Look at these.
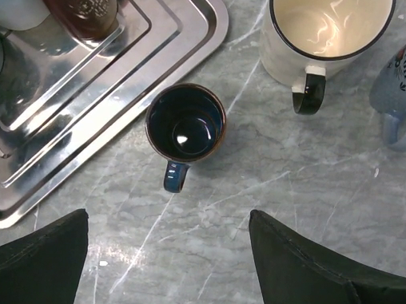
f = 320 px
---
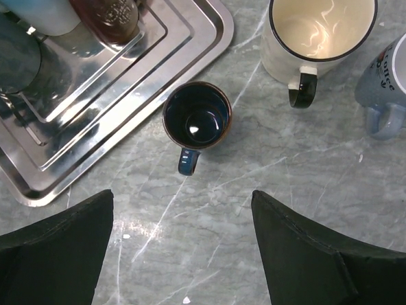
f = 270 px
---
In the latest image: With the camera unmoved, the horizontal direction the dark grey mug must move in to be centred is left.
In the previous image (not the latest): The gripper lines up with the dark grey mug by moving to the right.
